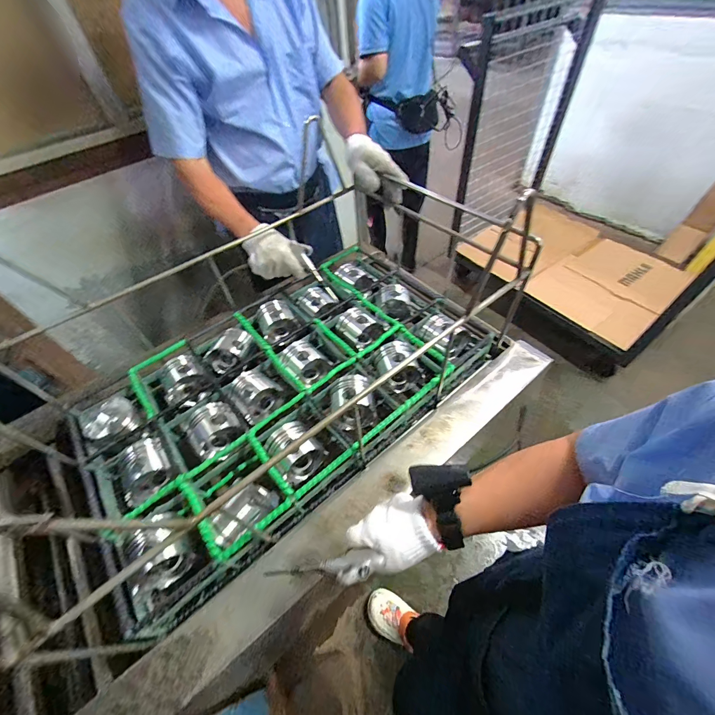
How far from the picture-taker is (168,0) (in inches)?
25.11

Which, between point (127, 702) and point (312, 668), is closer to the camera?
point (127, 702)

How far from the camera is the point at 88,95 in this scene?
2.699 ft

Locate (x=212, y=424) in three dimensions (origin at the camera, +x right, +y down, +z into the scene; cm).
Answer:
(-27.8, 13.0, 63.0)

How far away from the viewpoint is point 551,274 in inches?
63.32

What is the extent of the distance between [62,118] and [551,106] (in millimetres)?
2212

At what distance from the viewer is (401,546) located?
1.264 ft

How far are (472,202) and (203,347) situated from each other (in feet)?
5.988

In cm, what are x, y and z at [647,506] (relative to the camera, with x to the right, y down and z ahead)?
(18.5, 9.4, 20.8)

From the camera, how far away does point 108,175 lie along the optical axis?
933 mm

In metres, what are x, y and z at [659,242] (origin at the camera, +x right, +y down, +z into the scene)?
(1.845, -0.702, 2.000)

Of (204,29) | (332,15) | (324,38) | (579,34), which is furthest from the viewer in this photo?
(579,34)

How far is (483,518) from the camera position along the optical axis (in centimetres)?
38.5

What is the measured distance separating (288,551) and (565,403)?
140.4 centimetres

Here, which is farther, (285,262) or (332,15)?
(332,15)

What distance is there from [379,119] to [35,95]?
1246 mm

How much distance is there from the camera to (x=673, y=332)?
1657 millimetres

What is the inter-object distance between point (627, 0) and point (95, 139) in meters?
2.380

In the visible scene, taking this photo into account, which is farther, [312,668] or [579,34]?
[579,34]

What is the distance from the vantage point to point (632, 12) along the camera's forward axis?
5.208ft

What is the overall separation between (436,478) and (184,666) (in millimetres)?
450

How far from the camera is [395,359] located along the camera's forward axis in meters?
0.702

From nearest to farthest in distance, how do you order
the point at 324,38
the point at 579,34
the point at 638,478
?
the point at 638,478 < the point at 324,38 < the point at 579,34
